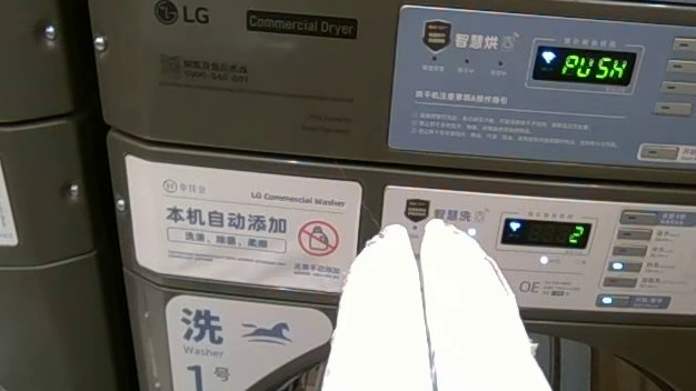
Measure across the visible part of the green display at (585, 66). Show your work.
Real span ≈ 7.1 cm
Opposite edges: (533, 62), (634, 70)
Span in the image = sqrt((634 - 533)^2 + (70 - 62)^2) = 101 px
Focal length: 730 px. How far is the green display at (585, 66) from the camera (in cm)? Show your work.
Distance = focal length * real span / span in the image = 730 * 7.1 / 101 = 51.3 cm
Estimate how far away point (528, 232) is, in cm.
57.5
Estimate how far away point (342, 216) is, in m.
0.575
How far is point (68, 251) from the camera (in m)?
0.646
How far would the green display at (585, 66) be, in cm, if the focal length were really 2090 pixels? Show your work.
Distance = focal length * real span / span in the image = 2090 * 7.1 / 101 = 146.9 cm
